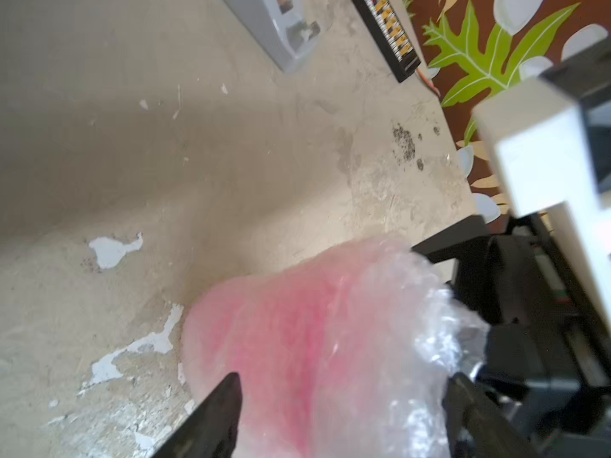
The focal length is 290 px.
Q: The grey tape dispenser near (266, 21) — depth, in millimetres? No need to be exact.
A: 289
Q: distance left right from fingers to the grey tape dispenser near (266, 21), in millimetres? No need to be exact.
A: 80 left
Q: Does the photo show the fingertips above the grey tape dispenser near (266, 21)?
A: no
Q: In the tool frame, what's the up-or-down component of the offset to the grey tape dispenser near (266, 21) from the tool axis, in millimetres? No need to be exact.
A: 133 up
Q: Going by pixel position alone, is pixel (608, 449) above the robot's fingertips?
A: no
